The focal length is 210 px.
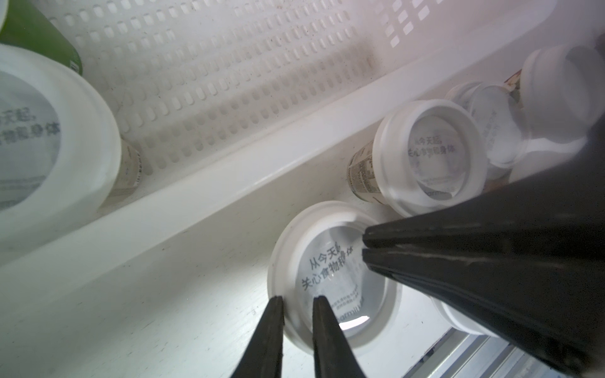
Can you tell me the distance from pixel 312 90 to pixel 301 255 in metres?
0.139

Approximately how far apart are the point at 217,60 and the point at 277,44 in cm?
5.3

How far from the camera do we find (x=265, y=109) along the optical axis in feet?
0.580

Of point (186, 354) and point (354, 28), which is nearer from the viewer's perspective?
point (186, 354)

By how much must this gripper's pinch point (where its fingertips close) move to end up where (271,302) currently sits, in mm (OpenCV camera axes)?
(-11, -5, -8)

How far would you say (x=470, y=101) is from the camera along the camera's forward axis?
0.522 feet

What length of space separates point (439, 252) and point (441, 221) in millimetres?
11

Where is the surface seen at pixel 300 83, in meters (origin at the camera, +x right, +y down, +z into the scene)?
(0.001, -0.085, 0.186)

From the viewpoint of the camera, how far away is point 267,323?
0.075 metres

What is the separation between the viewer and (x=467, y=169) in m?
0.133

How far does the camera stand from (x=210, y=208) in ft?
0.222

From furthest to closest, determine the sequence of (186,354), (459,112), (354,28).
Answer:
1. (354,28)
2. (186,354)
3. (459,112)

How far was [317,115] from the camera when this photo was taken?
7.9 cm

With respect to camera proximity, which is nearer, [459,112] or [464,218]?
[464,218]

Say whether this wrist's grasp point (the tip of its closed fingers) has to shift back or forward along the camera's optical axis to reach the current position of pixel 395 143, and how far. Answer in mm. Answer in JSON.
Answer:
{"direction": "forward", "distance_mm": 24}

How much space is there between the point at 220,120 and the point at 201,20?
79mm

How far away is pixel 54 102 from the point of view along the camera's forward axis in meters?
0.078

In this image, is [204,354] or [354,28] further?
[354,28]

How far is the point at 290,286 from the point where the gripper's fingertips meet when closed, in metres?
0.009

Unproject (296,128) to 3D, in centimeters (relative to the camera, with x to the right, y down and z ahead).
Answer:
(-0.1, -2.0, 7.7)

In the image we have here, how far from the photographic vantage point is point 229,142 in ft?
0.550

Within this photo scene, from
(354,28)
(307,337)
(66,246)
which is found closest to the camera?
(66,246)

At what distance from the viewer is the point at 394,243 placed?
0.092 m

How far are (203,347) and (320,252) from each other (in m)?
0.122

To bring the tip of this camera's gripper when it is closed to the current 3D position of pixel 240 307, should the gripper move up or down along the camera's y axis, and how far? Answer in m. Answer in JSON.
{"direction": "down", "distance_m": 0.037}

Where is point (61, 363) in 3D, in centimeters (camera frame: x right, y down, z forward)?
(-15.3, 10.8, 13.6)

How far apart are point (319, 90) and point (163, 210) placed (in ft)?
0.535
